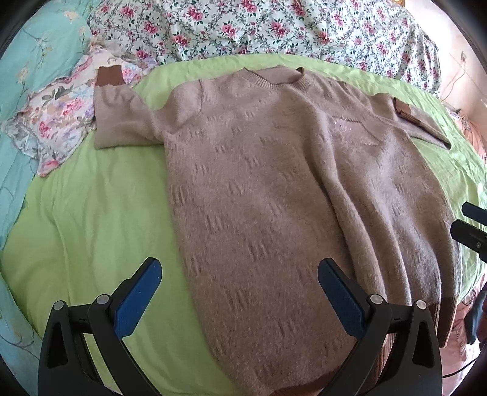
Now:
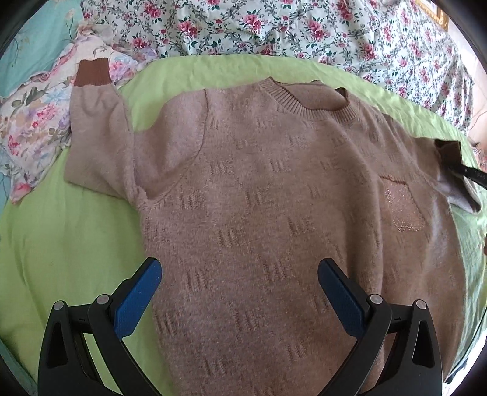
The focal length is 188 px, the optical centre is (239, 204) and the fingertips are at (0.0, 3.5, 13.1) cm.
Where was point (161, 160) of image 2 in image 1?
[174, 120]
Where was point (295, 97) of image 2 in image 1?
[263, 77]
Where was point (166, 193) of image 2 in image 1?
[181, 131]
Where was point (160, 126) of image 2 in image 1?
[171, 103]
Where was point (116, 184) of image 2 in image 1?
[145, 131]
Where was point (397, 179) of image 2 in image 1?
[351, 119]
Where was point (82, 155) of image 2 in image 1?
[110, 128]
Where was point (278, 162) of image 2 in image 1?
[251, 113]
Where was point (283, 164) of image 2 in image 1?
[255, 113]
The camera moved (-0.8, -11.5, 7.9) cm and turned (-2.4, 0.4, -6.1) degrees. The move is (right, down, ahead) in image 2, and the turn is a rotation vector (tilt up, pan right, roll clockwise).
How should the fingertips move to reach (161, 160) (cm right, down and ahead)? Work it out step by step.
Match in image 1: (174, 120)
Lens distortion: too large to triangulate
Estimated depth ≈ 19.6 cm
Right of the camera ≈ -8.8 cm
Down from the camera ≈ -5.0 cm
Offset = (right, down, depth) - fingertips = (-8.8, -5.0, 19.6) - (0.0, 3.5, 13.1) = (-8.8, -8.5, 6.5) cm
Between the fingers? no
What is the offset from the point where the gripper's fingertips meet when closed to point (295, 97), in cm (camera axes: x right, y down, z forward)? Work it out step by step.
Match in image 1: (263, 77)
Lens distortion: too large to triangulate
Estimated depth ≈ 24.2 cm
Right of the camera ≈ 8.5 cm
Down from the camera ≈ -16.1 cm
Offset = (right, down, depth) - fingertips = (8.5, -16.1, 24.2) - (0.0, 3.5, 13.1) = (8.5, -19.6, 11.1) cm
Between the fingers? no
